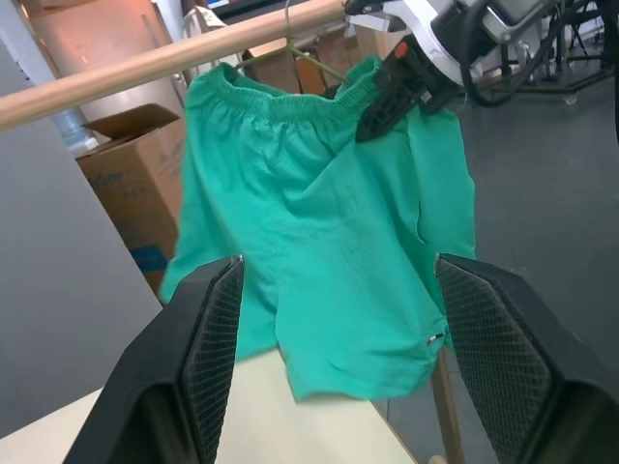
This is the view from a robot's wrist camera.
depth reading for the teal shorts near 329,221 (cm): 40.4
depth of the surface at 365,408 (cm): 33.5
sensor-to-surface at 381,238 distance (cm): 37.6
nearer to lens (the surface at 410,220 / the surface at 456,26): surface at 456,26
